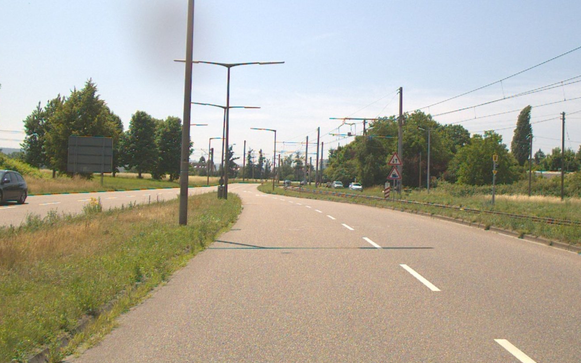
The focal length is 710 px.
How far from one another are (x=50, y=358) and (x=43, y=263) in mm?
4173

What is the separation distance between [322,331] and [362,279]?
12.1 feet

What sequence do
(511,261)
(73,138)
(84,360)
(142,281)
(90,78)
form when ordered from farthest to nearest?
(90,78) > (73,138) > (511,261) > (142,281) > (84,360)

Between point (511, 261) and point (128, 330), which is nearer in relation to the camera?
point (128, 330)

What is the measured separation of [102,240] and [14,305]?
23.8 ft

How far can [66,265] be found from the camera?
33.0 ft

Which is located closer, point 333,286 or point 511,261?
point 333,286

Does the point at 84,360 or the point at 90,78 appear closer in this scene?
the point at 84,360

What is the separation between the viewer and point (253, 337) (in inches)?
268

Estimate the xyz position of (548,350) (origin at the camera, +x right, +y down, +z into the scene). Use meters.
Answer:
(2.29, 1.43, 6.31)

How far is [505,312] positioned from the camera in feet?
26.4

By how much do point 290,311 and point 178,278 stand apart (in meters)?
3.10

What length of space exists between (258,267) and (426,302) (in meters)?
4.00

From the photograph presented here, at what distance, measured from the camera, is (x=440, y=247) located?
15.6 metres

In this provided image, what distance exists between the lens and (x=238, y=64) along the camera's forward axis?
47440 mm

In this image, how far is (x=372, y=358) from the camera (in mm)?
6018

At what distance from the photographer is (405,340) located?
6703 mm

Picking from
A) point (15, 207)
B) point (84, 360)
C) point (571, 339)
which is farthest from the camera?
point (15, 207)

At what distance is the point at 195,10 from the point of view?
64.5 feet

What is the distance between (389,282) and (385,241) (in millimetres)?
6842

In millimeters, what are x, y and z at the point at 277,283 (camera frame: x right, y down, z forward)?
(-184, 1404, 10304)

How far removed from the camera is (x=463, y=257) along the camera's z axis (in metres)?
13.6

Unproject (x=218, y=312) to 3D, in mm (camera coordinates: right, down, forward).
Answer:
(-810, 1408, 8083)
